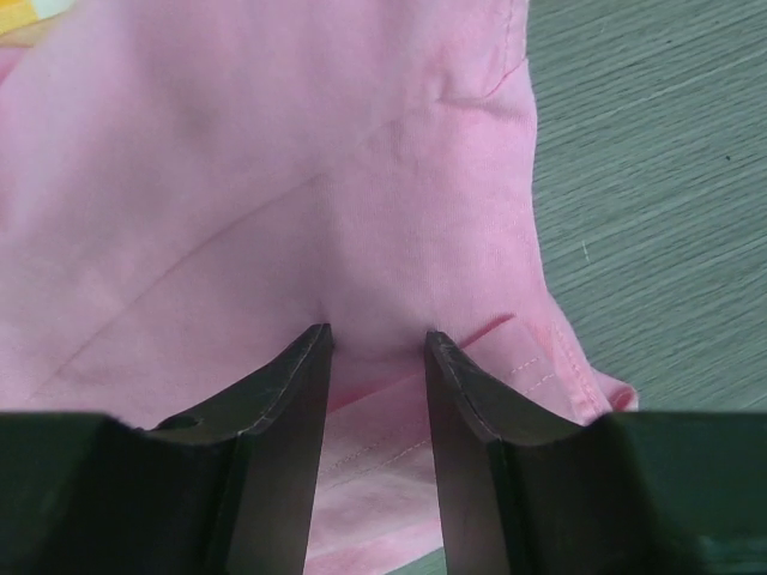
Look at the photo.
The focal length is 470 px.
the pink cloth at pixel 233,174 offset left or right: left by 0.04 m
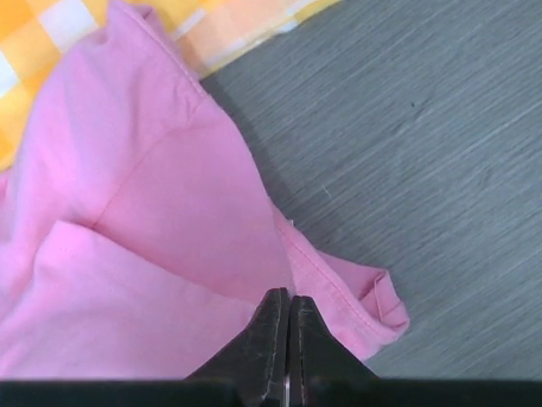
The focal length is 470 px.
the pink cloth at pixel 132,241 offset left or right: left by 0.09 m
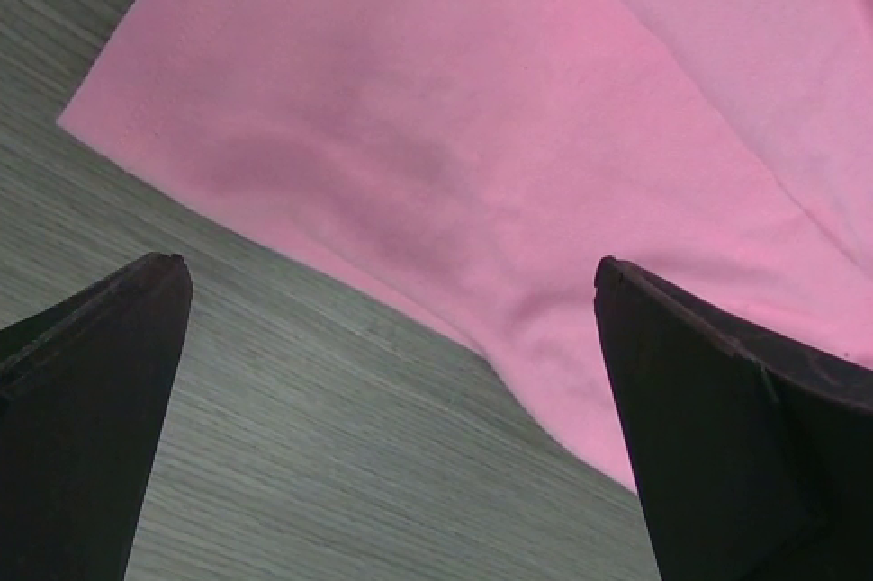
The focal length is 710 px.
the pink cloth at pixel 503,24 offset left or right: right by 0.04 m
